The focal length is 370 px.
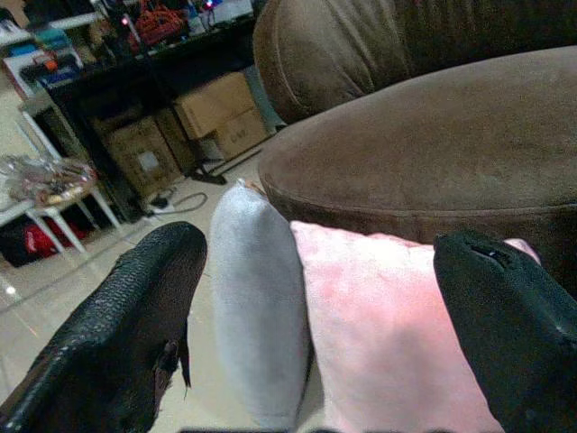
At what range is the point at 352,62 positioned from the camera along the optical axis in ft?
2.627

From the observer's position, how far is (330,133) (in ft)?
1.853

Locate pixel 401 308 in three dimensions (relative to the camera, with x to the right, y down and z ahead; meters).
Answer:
(0.106, 0.088, 0.354)

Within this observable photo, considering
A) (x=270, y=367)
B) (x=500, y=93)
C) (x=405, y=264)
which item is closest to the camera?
(x=405, y=264)

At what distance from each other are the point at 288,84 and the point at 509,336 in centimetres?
76.6

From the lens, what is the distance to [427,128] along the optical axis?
449mm

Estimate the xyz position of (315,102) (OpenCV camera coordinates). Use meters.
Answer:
(0.051, -0.248, 0.794)

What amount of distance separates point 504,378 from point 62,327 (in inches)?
3.25

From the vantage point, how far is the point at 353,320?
1.286 feet

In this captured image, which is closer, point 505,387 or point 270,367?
point 505,387

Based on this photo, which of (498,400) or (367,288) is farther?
(367,288)

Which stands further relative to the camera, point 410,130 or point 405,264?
point 410,130

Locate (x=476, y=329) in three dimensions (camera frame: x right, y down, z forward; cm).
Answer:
(4.2, 2.6, 8.3)

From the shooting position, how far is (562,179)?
32.6 centimetres

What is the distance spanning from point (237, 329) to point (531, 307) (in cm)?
53.4

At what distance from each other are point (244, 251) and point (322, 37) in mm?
518

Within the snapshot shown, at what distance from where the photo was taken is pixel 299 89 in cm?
77.9

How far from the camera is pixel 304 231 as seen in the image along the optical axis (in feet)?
1.528

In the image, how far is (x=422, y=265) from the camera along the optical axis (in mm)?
358

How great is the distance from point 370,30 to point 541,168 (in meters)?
0.580

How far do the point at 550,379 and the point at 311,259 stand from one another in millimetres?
386

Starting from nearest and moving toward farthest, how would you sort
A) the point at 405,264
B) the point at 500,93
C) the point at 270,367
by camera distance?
1. the point at 405,264
2. the point at 500,93
3. the point at 270,367

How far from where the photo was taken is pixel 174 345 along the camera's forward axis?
0.077 m
